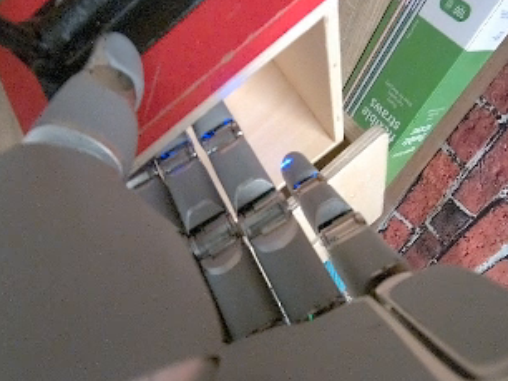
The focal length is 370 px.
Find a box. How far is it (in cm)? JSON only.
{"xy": [452, 14], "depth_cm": 28.2}
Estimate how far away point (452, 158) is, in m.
0.694
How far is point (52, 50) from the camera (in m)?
0.128
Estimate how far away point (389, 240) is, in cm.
89.0
